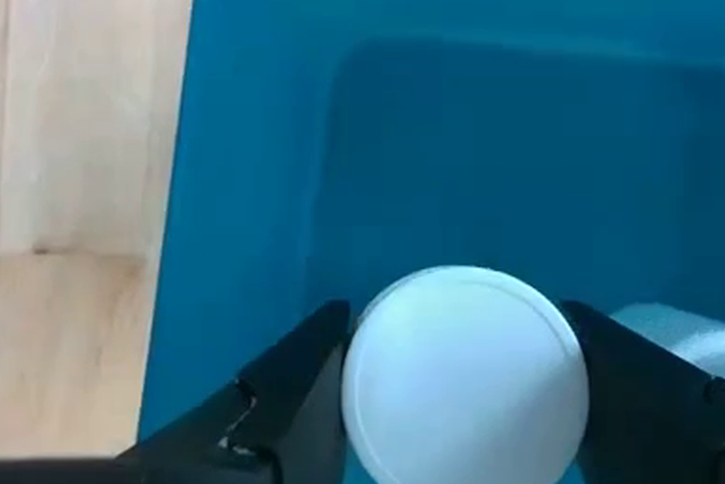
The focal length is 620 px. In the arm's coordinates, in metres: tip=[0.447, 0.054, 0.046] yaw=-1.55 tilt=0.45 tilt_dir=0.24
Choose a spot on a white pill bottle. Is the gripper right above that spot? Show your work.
White pill bottle: at (466, 390)
Where the gripper would land: (466, 336)
Error right in the picture ≈ 0.001 m
Error up in the picture ≈ -0.006 m
Picture right, in the arm's axes = (cos(yaw), sin(yaw)) = (cos(-1.55), sin(-1.55)) = (0.021, -1.000)
Picture up, in the arm's axes = (-sin(yaw), cos(yaw)) = (1.000, 0.021)
Move = error right · picture right + error up · picture up = 0.001 · (0.021, -1.000) + (-0.006) · (1.000, 0.021) = (-0.006, -0.001) m
Goal = tip + move = (0.447, 0.054) + (-0.006, -0.001) = (0.441, 0.053) m
Distance to move = √((-0.006)² + (-0.001)²) = 0.006 m
Lined up (within 0.02 m)? 0.006 < 0.02, so yes
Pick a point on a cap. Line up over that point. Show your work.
Cap: at (368, 396)
Where the gripper would land: (466, 336)
Error right in the picture ≈ -0.013 m
Error up in the picture ≈ -0.007 m
Picture right, in the arm's axes = (cos(yaw), sin(yaw)) = (cos(-1.55), sin(-1.55)) = (0.021, -1.000)
Picture up, in the arm's axes = (-sin(yaw), cos(yaw)) = (1.000, 0.021)
Move = error right · picture right + error up · picture up = -0.013 · (0.021, -1.000) + (-0.007) · (1.000, 0.021) = (-0.007, 0.013) m
Goal = tip + move = (0.447, 0.054) + (-0.007, 0.013) = (0.440, 0.067) m
Distance to move = √((-0.007)² + 0.013²) = 0.015 m
Already lined up (within 0.02 m)? 0.015 < 0.02, so yes
